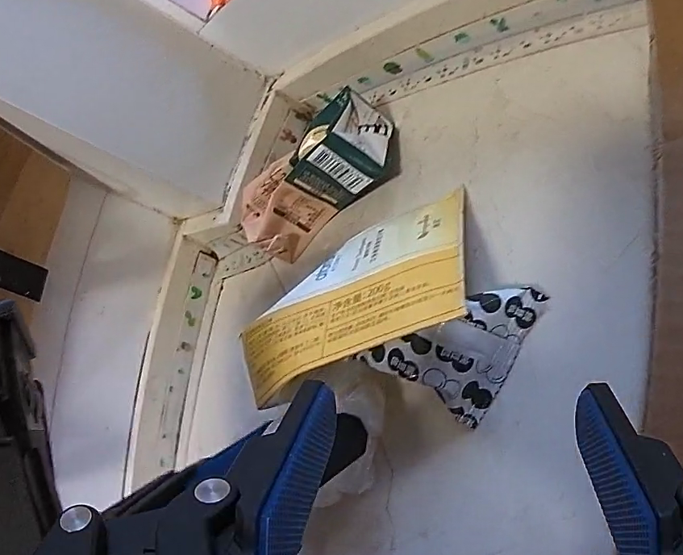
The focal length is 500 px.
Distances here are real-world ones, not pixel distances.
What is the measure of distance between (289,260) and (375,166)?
0.240ft

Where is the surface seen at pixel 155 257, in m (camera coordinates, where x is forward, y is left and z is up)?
(0.379, 0.149, 0.015)

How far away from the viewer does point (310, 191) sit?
260 millimetres

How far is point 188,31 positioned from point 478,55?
20.5 centimetres

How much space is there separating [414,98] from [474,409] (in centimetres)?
15.8

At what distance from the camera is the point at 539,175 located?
171 millimetres

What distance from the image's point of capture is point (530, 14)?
0.198 meters

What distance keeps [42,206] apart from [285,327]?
24.3cm

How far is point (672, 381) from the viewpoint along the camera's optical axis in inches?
4.28

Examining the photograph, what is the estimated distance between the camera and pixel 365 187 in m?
0.245

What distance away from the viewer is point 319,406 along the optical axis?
109mm

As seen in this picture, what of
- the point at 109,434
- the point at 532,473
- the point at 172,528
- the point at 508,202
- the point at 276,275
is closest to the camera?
the point at 172,528

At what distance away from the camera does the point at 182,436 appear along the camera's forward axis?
32.2 cm

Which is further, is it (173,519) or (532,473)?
(532,473)

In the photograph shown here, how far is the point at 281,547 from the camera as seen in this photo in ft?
0.240

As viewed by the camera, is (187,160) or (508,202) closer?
(508,202)

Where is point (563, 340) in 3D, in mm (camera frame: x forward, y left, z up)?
(145, -68, -20)

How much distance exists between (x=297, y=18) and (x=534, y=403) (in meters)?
0.255

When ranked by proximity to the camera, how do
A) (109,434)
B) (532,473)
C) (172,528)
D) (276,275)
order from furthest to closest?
1. (109,434)
2. (276,275)
3. (532,473)
4. (172,528)

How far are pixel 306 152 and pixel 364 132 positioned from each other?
0.030 meters

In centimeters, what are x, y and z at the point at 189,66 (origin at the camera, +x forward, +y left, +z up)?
(31.1, 10.9, 14.0)

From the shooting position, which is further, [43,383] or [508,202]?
[43,383]

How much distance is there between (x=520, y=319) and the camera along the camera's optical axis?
0.156m
